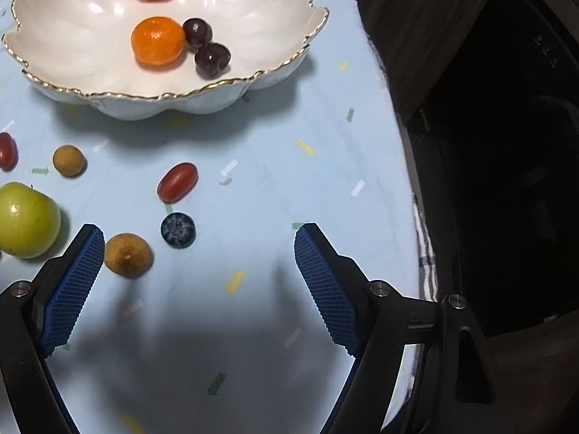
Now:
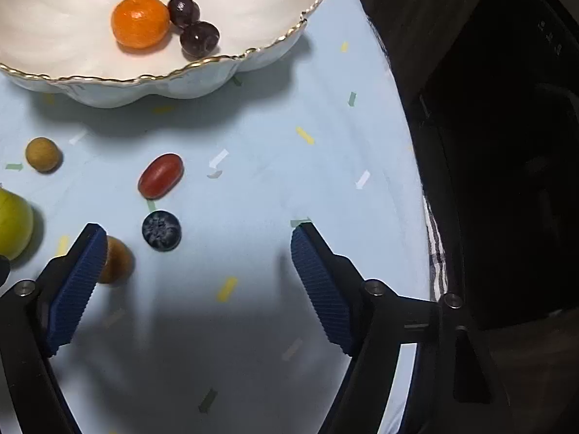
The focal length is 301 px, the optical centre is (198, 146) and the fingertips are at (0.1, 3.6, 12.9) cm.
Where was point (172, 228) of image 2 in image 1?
[188, 228]
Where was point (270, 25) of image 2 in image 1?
[276, 46]
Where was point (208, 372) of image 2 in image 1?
[217, 357]
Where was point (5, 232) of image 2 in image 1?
[37, 229]
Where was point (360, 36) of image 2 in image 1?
[360, 55]
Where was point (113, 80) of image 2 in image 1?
[140, 97]
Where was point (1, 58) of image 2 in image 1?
[33, 71]
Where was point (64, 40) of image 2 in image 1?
[86, 55]
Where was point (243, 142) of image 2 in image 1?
[251, 153]
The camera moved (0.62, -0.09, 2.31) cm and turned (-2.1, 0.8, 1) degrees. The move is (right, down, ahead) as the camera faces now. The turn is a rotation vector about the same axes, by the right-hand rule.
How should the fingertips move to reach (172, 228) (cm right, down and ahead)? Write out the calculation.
In image 1: (188, 228)
Lens distortion: too large to triangulate
Depth ≈ 15.4 cm
Right of the camera = (x − centre x) × depth / focal length = (172 − 198) × 15.4 / 301 = -1.3 cm
Down from the camera = (y − centre y) × depth / focal length = (228 − 146) × 15.4 / 301 = 4.2 cm
From the fingertips = (right, down, depth) − fingertips = (-1.3, 4.2, 15.4) − (0.1, 3.6, 12.9) = (-1.4, 0.6, 2.5) cm
Would the fingertips close on that exact spot? no
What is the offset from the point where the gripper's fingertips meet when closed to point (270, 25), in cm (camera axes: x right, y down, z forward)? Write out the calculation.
In image 1: (276, 46)
Lens distortion: small
Corrected for the turn = (276, 46) rotated by (2.1, -0.8, -1) degrees = (271, 33)
Shift in y = 33 − 25 = 8 px, too small to triangulate
Depth ≈ 22.8 cm
Right of the camera ≈ 5.9 cm
Down from the camera ≈ -10.0 cm
From the fingertips = (right, down, depth) − fingertips = (5.9, -10.0, 22.8) − (0.1, 3.6, 12.9) = (5.8, -13.6, 9.9) cm
Would the fingertips close on that exact spot? no
